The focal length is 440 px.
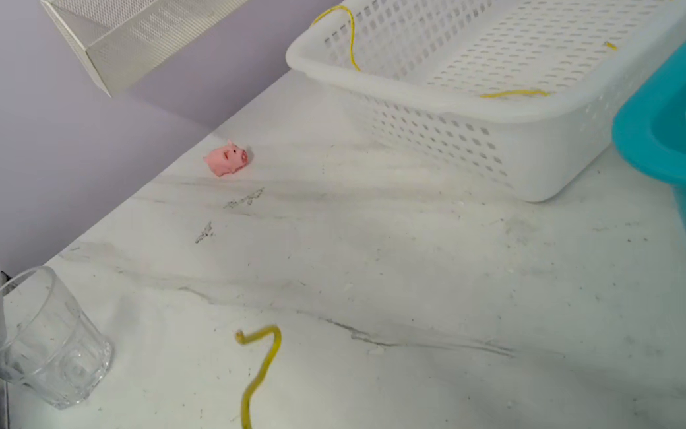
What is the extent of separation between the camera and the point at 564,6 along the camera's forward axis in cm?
50.3

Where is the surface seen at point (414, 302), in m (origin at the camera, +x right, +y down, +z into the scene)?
(0.044, 0.055, 0.319)

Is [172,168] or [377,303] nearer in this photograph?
[377,303]

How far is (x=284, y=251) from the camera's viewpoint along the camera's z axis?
15.27 inches

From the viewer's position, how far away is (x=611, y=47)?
432 mm

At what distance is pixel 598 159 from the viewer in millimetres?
359

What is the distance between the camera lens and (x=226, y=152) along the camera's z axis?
0.491 metres

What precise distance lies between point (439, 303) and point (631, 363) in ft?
0.314

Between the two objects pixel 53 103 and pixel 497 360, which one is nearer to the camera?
pixel 497 360

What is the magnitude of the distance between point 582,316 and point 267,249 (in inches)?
8.99

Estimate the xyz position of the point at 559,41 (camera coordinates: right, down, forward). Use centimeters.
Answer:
(19.0, -14.8, 46.3)

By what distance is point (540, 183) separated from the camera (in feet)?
1.054

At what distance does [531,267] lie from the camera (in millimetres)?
315

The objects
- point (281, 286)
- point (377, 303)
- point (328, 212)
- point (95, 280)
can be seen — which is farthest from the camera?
point (95, 280)

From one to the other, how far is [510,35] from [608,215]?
24.0cm

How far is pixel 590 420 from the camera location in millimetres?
249

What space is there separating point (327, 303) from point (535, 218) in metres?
0.151
